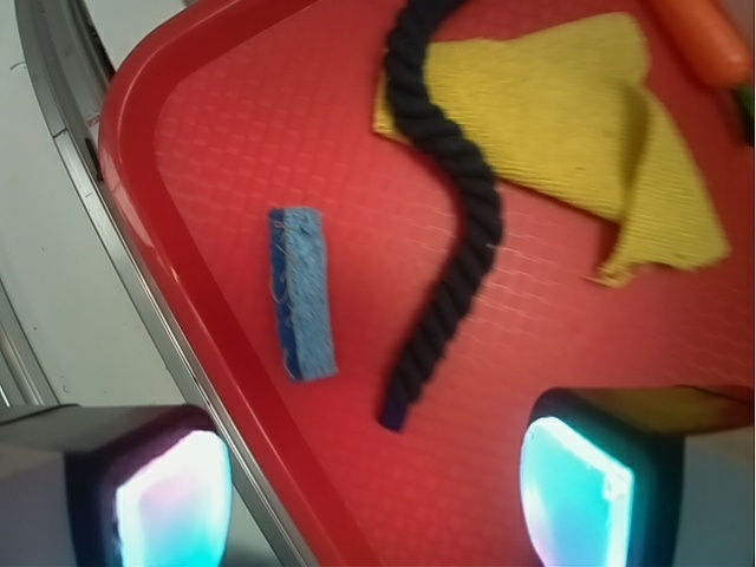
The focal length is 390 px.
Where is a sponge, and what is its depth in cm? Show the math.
Position in the image: (298, 242)
Edges: (293, 208), (309, 379)
Size in the image = √((309 - 293)² + (379 - 208)²) = 172 px
Actual size ≈ 6.4 cm
Distance = focal length · actual size / size in the image = 390 · 6.4 / 172 = 14.5 cm
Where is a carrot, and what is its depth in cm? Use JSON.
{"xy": [721, 59], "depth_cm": 14.9}
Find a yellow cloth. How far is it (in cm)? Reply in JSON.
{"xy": [558, 109], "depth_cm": 15.6}
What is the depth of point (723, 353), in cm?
16.8
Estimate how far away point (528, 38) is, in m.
0.156
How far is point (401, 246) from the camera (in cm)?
17.0
